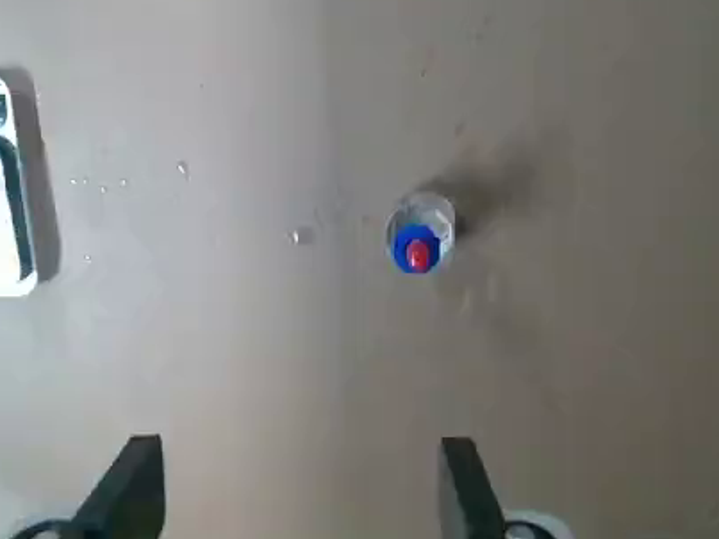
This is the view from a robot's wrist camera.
How far from the camera would you say the spot at pixel (528, 177) is? Round it.

~0.58 m

What's the as-the-crow-flies distance from the spot at pixel (539, 480) to the spot at pixel (123, 388)? Round it.

~0.41 m

Depth comparison between the spot at pixel (671, 298) and the spot at pixel (123, 388): which is farther?

the spot at pixel (123, 388)

For the spot at pixel (159, 473) and the spot at pixel (539, 480), whose distance to the camera is larger?

the spot at pixel (539, 480)

distance camera the spot at pixel (452, 368)
Round it.

~0.63 m

How far into the scene is the spot at pixel (664, 291), counting from the camera? Round it.

~0.59 m

